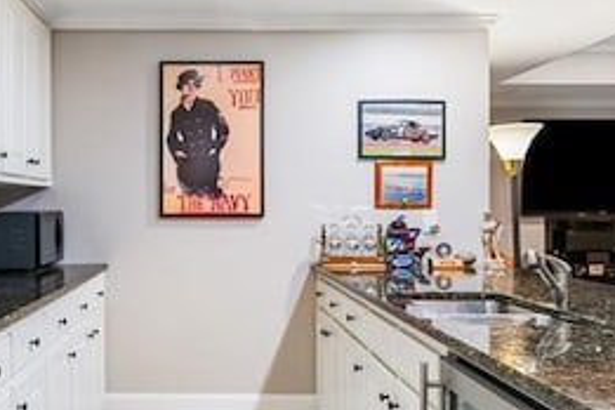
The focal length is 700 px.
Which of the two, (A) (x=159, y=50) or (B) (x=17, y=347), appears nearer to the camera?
(B) (x=17, y=347)

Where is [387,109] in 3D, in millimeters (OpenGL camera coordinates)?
(442, 556, -4145)

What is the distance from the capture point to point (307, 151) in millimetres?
4096

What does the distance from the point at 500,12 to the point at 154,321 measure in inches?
102

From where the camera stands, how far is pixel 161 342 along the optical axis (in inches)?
156

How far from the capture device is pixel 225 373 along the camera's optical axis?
401 cm

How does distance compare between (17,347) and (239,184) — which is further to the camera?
(239,184)

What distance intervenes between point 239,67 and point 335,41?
1.92 ft

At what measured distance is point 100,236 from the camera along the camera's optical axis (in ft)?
12.9

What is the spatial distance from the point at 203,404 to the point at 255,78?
1.89 metres

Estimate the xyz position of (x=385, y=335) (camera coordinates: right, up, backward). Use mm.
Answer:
(256, -455, -2493)

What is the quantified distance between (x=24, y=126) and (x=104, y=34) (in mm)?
888

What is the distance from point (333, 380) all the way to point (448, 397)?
1.81 m

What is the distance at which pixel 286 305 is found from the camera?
4076mm

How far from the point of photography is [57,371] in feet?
8.85

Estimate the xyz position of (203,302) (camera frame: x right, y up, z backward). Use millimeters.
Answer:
(-618, -568, -4014)

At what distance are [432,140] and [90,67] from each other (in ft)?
6.65

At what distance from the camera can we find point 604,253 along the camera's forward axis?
295 inches

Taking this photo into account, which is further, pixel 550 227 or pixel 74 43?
pixel 550 227

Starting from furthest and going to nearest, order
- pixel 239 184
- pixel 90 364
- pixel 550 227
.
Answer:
pixel 550 227
pixel 239 184
pixel 90 364

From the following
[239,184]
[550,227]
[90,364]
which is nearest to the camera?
[90,364]

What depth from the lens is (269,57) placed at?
4.04m

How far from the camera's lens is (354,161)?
4.14 m
